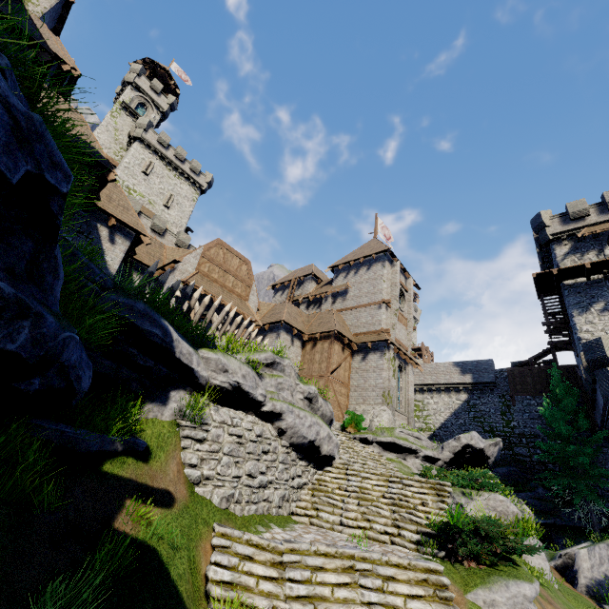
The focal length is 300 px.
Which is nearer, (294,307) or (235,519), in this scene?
(235,519)

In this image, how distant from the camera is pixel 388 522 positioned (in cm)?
1000

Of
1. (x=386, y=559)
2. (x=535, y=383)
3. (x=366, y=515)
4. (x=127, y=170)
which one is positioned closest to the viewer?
(x=386, y=559)

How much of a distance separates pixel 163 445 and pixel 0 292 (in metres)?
5.68

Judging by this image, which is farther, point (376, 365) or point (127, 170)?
point (127, 170)

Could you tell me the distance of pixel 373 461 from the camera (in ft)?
57.6

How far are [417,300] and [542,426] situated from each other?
46803 millimetres

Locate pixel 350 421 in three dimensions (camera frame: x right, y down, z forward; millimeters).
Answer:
(3145, 7943, 20750)

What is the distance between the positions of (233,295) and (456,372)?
2816 centimetres

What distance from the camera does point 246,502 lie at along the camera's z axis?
8.73 meters

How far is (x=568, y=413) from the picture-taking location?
2384 centimetres

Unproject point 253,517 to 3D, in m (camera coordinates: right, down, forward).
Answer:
(-1.46, 6.09, 8.73)

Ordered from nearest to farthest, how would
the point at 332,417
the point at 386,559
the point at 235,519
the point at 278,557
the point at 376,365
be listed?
1. the point at 278,557
2. the point at 386,559
3. the point at 235,519
4. the point at 332,417
5. the point at 376,365

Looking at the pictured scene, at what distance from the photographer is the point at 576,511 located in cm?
2309

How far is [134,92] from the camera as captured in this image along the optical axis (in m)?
42.7

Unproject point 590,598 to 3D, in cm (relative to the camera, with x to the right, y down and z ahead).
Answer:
(1354, 1390, 1442)

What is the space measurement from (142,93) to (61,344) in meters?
54.7

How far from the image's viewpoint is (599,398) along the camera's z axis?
67.5 feet

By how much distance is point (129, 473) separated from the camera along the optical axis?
19.7 ft

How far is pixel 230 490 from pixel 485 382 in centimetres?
3318

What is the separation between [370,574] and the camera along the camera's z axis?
282 inches

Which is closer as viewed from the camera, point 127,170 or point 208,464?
point 208,464

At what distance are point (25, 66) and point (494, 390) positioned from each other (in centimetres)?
3945
